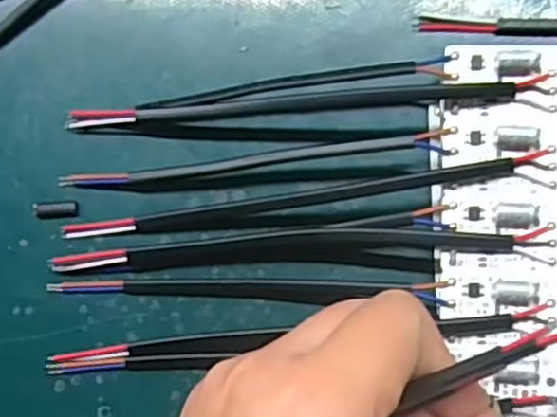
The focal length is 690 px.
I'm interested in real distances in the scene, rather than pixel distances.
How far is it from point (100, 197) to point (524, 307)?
0.518ft

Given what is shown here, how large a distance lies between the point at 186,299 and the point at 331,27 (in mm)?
115

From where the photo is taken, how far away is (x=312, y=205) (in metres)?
0.257

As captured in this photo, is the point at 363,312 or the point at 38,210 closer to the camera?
the point at 363,312

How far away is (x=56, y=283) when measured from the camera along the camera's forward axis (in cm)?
26.0

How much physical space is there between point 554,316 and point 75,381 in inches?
6.76

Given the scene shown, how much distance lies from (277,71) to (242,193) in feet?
0.157

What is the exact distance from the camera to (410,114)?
255mm

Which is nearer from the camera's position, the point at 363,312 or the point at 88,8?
the point at 363,312

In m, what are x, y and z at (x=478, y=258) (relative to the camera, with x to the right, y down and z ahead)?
(0.067, 0.017, 0.234)

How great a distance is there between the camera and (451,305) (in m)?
0.234

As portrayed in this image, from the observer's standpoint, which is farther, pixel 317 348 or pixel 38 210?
pixel 38 210

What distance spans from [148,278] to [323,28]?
0.114 meters

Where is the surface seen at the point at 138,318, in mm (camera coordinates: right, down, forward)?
(-52, 41, 257)

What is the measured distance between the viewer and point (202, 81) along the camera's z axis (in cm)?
26.3

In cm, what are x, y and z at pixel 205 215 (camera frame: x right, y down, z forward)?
(-2.7, 0.3, 25.9)

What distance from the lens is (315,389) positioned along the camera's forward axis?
0.172 meters

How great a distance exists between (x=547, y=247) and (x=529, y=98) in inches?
2.01

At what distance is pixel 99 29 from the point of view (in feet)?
0.881

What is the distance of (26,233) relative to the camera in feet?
0.867

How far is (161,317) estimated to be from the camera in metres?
0.257
